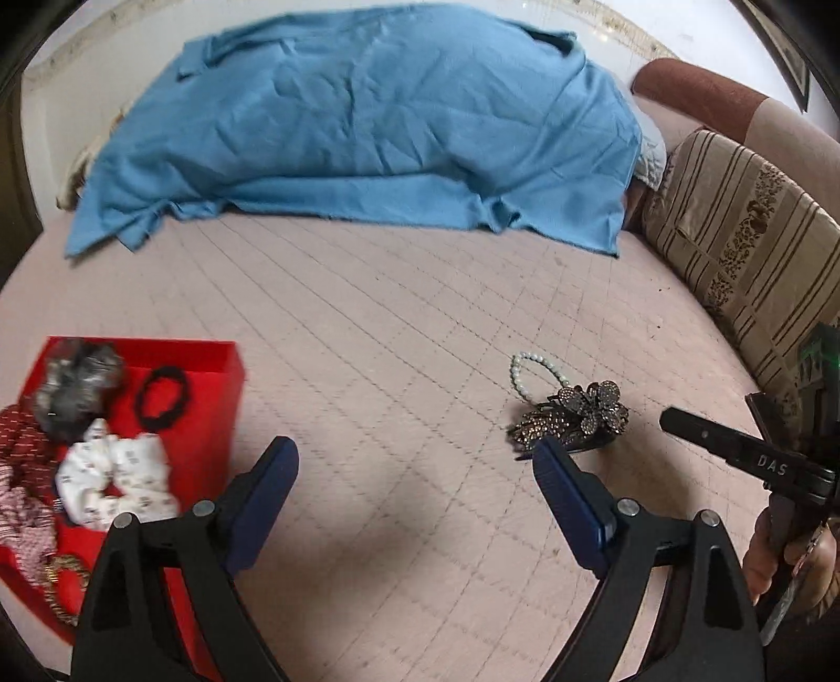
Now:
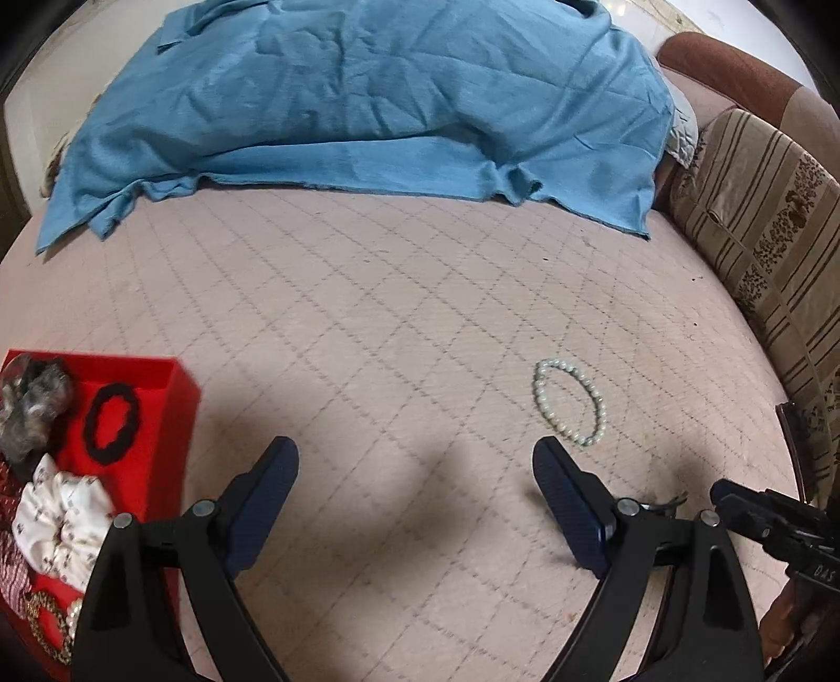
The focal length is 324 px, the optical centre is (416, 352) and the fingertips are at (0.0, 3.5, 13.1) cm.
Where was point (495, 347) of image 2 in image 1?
[480, 342]
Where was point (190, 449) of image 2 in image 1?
[236, 423]
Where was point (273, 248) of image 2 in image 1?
[298, 267]
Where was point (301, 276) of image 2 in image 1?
[324, 290]
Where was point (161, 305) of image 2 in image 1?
[203, 309]
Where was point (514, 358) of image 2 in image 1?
[494, 351]
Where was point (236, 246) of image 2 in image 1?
[266, 264]
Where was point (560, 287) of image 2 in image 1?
[534, 298]
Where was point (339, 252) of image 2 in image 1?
[354, 271]
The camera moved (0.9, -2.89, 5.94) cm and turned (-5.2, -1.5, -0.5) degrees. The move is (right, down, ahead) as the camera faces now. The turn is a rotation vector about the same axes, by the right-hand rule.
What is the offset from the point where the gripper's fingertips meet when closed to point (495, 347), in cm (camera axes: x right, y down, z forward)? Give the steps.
In image 1: (480, 342)
Lens distortion: small
Without the rotation = (480, 342) rotated by (5.2, 1.5, 0.5) degrees = (490, 313)
Disparity in y = 313 - 347 = -34 px
Pixels from centre = 313 - 352 = -39 px
Depth = (focal length · move down - pixels from centre · move ahead) / disparity = (324 · (-2.89) - (-39) · 5.94) / (-34) = (-936.36 - (-231.66)) / (-34) = -704.7 / (-34) = 20.7 cm
Right of the camera ≈ 5.2 cm
Down from the camera ≈ -0.3 cm
From the fingertips = (right, down, depth) - fingertips = (5.2, -0.3, 20.7) - (0.0, 3.5, 13.1) = (5.2, -3.8, 7.6) cm
Between the fingers? no
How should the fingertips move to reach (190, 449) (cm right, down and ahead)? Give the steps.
In image 1: (236, 423)
Lens distortion: too large to triangulate
Depth by eye ≈ 14.6 cm
Right of the camera ≈ -12.9 cm
Down from the camera ≈ 5.6 cm
From the fingertips = (right, down, depth) - fingertips = (-12.9, 5.6, 14.6) - (0.0, 3.5, 13.1) = (-12.9, 2.1, 1.5) cm
Between the fingers? no
